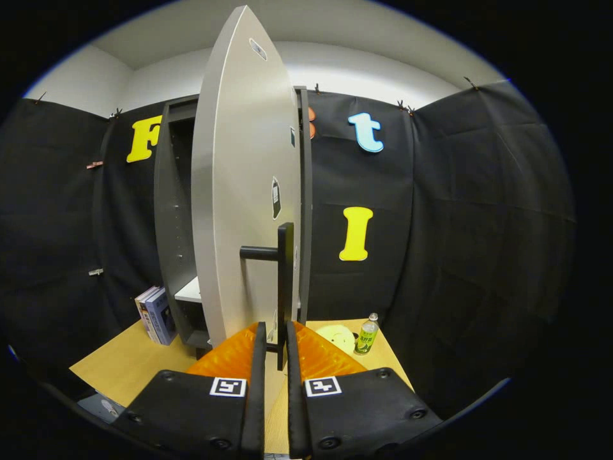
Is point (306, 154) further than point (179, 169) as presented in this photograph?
No

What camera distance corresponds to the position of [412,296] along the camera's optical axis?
1006 millimetres

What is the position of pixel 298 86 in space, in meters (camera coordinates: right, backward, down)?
(-0.002, -0.405, -0.412)

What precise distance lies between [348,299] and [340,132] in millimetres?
1002

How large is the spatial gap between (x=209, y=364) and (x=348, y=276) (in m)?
1.039

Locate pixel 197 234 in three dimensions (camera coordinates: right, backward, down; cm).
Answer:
(-5.8, -10.1, 0.2)

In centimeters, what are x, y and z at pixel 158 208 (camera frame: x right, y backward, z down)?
(-36.7, -42.9, -6.7)

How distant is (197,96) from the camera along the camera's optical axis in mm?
390

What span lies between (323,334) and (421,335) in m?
0.665

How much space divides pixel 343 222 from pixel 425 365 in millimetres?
1042

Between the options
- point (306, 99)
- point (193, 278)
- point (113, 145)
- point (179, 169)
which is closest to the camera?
point (306, 99)

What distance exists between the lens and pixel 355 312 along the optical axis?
1111 millimetres

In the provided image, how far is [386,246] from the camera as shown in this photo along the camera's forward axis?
105.8 cm

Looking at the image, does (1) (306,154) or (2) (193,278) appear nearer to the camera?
(1) (306,154)

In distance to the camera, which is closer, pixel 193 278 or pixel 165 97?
pixel 193 278

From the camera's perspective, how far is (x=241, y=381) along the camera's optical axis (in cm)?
5.7

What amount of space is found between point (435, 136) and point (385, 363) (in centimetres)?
120.9

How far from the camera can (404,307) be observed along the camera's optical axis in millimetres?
1039

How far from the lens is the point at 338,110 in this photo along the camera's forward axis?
3.056 feet

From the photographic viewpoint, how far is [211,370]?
67 mm

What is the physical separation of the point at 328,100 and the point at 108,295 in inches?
70.01

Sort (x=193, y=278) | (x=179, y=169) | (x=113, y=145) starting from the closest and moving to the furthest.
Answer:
(x=179, y=169) < (x=193, y=278) < (x=113, y=145)

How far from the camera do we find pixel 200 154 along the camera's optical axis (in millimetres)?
95
